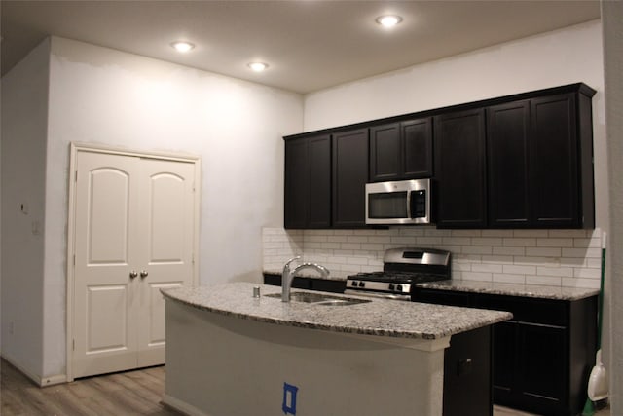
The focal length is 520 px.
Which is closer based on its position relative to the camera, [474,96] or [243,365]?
[243,365]

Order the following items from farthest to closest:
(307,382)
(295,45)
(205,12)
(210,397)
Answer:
(295,45)
(205,12)
(210,397)
(307,382)

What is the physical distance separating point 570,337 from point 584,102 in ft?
5.77

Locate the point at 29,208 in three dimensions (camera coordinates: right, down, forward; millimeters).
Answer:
(-2584, 9, 4809)

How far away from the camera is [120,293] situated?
4.84 m

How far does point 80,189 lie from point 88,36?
1.34 meters

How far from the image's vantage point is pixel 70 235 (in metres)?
4.56

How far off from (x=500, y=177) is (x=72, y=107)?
3738mm

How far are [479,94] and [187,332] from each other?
3307 millimetres

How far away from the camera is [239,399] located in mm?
3143

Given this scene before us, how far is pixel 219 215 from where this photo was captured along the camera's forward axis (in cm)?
564

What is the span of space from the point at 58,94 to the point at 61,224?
113 cm

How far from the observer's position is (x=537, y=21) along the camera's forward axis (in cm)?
420

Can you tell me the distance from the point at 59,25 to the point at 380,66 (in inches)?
118

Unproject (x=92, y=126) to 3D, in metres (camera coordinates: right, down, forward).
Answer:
(-1.97, -0.74, 4.73)

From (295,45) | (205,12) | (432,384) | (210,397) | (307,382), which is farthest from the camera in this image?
(295,45)

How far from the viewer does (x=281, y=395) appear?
286 centimetres

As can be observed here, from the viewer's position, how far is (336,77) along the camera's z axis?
583 centimetres

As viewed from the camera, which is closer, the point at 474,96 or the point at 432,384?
the point at 432,384

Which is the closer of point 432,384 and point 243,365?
point 432,384

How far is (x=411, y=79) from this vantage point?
5422 mm

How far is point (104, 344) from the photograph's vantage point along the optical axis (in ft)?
15.5

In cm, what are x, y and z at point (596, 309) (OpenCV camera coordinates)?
(218, 77, 401)
